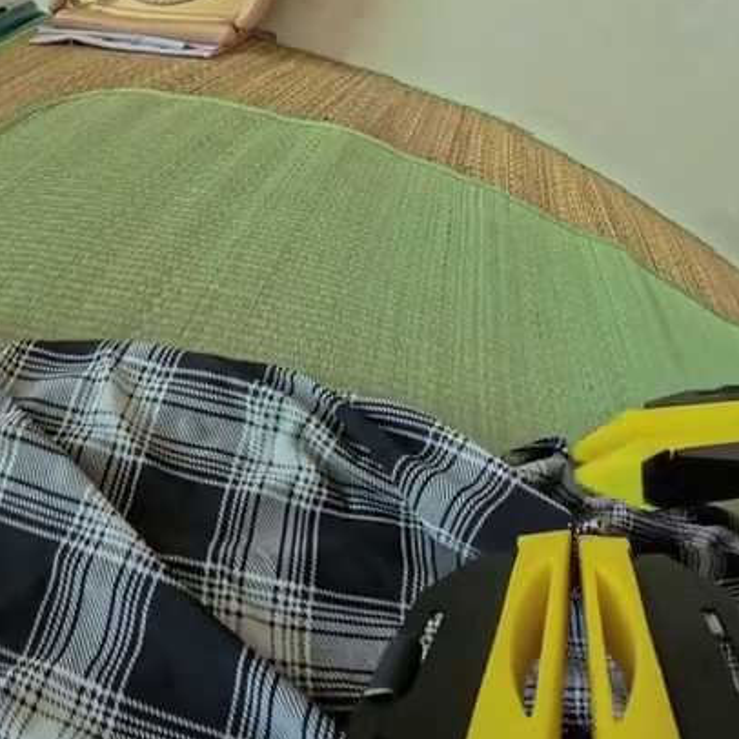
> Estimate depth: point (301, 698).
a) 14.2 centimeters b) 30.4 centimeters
a
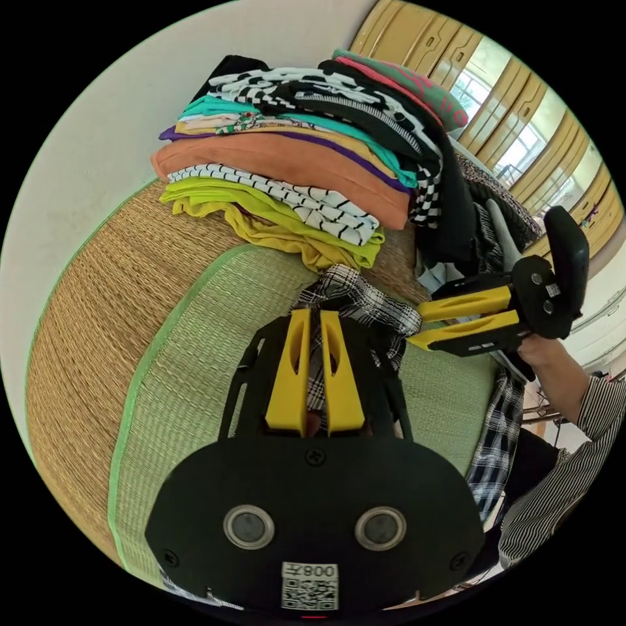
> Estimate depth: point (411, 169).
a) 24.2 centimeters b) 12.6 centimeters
b
